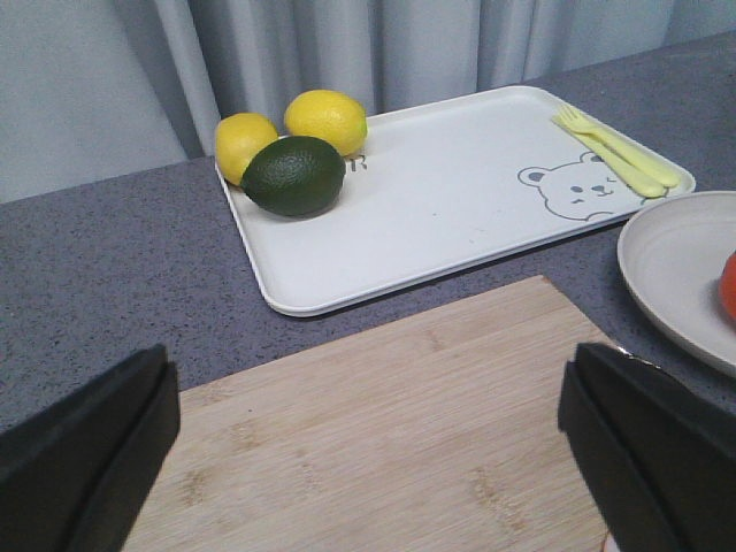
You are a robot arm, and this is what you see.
What direction should the gripper shift laterally to get closer to the bear drawing @ x=566, y=191? Answer in JSON.
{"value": "right"}

To bring the wooden cutting board @ x=380, y=436 to the bear drawing @ x=566, y=191, is the motion to the right or to the left in the image? Answer in JSON.
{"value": "right"}

How does the wooden cutting board @ x=380, y=436 compare with the bear drawing @ x=566, y=191 in distance from the camera? Answer farther or closer. Answer in JSON.
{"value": "closer"}

